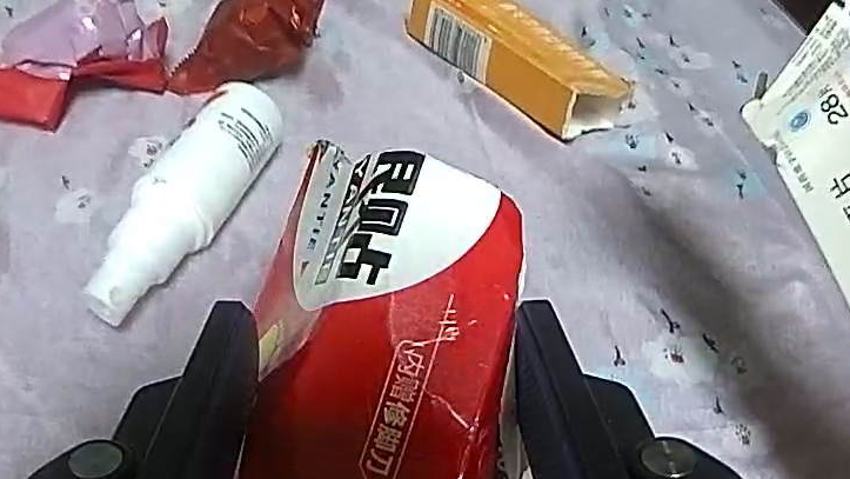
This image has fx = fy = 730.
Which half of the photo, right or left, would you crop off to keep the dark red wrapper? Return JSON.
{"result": "right"}
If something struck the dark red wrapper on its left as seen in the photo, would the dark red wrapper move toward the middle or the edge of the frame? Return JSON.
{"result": "the middle"}
